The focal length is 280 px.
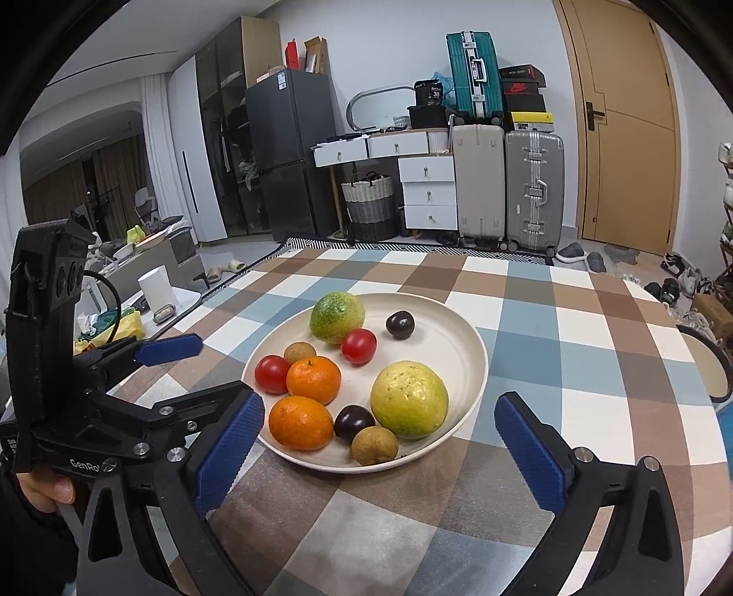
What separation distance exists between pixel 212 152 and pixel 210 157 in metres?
0.07

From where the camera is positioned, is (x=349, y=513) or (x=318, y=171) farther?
(x=318, y=171)

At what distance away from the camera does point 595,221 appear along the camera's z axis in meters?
1.66

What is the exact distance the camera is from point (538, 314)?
11.43 inches

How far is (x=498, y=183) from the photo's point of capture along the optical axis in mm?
1490

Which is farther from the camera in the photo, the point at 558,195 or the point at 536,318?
the point at 558,195

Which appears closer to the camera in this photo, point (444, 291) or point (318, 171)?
point (444, 291)

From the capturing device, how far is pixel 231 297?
17.40 inches

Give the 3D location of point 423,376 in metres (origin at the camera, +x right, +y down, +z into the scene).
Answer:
(0.029, 0.038, 0.178)

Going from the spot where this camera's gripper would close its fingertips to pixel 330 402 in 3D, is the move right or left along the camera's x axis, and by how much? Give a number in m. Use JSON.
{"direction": "left", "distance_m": 0.042}

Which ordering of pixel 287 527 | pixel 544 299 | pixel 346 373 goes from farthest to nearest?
pixel 544 299 → pixel 346 373 → pixel 287 527

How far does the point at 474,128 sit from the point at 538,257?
0.90 m

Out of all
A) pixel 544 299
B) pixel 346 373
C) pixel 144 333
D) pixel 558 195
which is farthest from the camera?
pixel 558 195

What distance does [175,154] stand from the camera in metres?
2.50

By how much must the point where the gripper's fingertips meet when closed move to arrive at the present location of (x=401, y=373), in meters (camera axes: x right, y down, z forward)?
(0.013, 0.000, 0.049)

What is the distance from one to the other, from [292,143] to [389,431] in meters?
2.28

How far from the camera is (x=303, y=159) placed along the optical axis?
1871 mm

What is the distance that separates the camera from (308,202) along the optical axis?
2075 millimetres

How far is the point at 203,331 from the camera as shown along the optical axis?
0.35 meters

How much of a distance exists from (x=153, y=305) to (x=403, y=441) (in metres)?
0.81

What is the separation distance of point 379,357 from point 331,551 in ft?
0.58

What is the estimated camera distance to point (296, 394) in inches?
8.23

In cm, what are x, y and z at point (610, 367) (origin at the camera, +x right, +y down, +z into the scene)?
(22.3, 4.9, 20.0)

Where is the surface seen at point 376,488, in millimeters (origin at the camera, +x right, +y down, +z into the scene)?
(-2, 112, 158)

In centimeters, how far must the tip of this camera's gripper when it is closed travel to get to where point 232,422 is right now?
7.0

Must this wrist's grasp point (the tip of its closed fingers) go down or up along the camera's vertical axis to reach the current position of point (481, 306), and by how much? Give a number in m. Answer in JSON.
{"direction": "up", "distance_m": 0.049}

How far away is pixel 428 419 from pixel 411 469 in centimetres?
4.0
